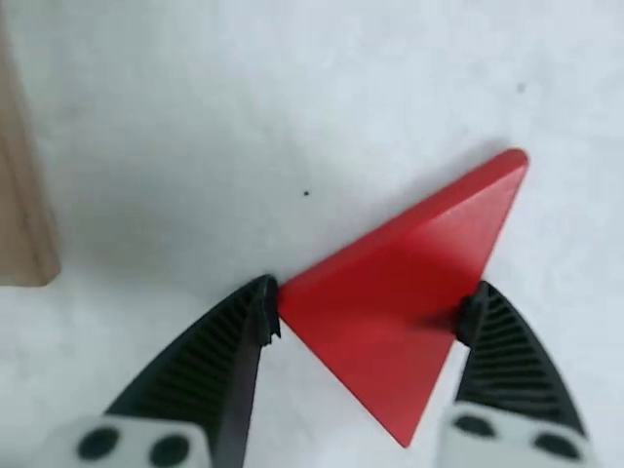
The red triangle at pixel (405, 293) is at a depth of 5 in.
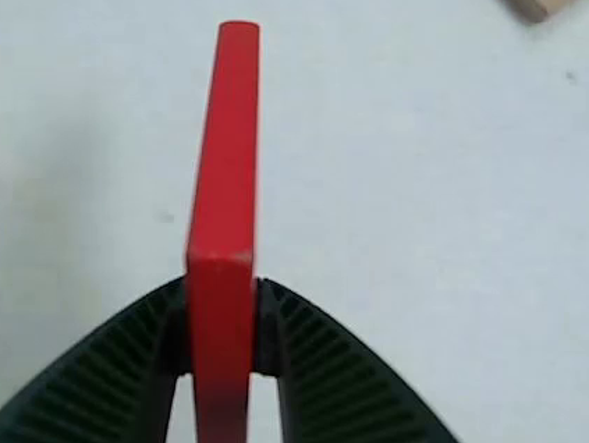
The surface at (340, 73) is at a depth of 8 in.
